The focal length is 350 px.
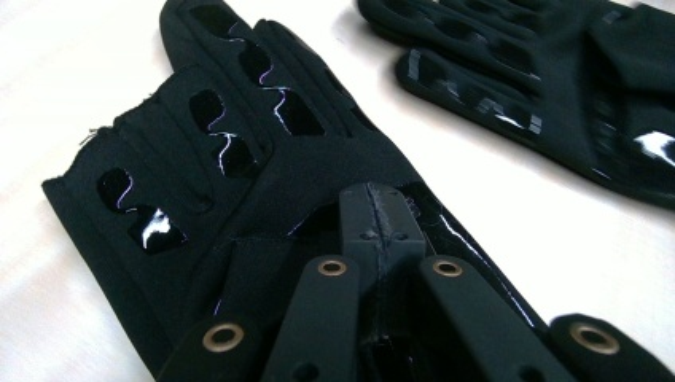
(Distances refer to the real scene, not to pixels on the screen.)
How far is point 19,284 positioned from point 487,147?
0.535ft

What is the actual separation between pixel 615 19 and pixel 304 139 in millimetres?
162

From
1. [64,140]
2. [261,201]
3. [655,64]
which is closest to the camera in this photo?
[261,201]

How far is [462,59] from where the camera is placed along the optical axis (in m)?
0.144

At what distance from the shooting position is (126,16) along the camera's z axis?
0.456ft

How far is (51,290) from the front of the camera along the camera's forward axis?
0.102m

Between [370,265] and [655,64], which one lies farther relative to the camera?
[655,64]

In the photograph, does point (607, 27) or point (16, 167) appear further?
point (607, 27)

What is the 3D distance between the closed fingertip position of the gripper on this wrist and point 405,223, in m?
0.031

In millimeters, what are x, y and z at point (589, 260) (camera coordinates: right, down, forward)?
(91, 25, 123)

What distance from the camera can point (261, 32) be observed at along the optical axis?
5.18 inches

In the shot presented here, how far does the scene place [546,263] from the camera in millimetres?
121

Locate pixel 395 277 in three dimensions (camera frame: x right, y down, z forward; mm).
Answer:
(13, 19, 78)

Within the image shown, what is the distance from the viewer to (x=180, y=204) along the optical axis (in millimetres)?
94

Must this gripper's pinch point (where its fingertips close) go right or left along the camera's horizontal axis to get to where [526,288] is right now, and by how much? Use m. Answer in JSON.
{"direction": "right", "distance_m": 0.055}

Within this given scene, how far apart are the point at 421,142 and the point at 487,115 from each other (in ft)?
0.096

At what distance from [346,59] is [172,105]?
0.234ft

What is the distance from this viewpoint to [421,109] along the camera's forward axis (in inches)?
5.47

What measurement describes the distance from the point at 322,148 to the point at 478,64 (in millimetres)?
82

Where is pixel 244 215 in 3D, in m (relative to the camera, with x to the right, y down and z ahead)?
(-0.026, 0.007, 0.096)

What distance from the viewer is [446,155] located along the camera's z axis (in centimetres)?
13.2

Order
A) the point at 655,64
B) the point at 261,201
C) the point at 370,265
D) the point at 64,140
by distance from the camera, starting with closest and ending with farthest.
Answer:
the point at 370,265 → the point at 261,201 → the point at 64,140 → the point at 655,64

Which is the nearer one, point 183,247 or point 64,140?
point 183,247

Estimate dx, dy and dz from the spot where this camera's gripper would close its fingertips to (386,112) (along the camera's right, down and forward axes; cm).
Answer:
(0.9, -3.9, 2.3)

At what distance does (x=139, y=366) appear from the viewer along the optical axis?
0.274ft

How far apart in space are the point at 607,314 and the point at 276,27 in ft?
0.517

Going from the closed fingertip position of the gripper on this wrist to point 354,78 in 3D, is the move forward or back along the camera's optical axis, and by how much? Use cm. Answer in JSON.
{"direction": "forward", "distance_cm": 2.7}
